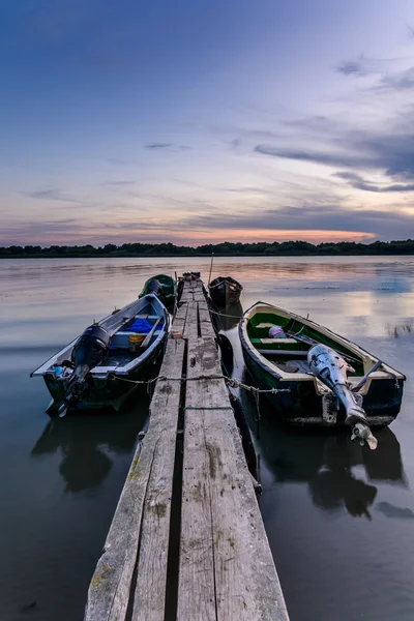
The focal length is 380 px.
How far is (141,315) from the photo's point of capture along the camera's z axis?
1357 centimetres

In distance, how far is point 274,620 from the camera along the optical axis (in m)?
2.11

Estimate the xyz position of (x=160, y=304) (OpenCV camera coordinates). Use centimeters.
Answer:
(-155, -19, 1292)

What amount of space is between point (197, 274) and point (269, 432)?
71.7 ft

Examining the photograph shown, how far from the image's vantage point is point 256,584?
2.34 metres

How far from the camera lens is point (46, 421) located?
6.70m

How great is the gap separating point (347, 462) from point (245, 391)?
3.23 metres

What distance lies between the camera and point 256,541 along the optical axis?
267 cm

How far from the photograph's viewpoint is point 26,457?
5586mm

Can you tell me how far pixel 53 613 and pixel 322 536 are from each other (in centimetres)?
261

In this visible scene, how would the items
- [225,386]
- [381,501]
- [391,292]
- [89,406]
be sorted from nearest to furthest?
[381,501] < [225,386] < [89,406] < [391,292]

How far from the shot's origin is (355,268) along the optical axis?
5584 cm

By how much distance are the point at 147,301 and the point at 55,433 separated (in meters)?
8.22

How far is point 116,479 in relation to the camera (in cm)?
505

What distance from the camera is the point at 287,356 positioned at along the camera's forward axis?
27.6 ft

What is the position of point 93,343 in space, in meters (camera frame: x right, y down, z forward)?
(-2.14, 0.62, 7.25)

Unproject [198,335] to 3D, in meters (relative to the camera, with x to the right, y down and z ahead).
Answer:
(-0.21, 0.61, 9.28)

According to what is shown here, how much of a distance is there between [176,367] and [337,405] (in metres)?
2.75

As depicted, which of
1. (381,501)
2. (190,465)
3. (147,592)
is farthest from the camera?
(381,501)

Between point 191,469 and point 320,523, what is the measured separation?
68.6 inches

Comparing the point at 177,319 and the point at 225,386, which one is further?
the point at 177,319

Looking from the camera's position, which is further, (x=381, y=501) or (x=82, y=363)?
(x=82, y=363)

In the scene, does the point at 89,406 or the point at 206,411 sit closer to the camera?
the point at 206,411
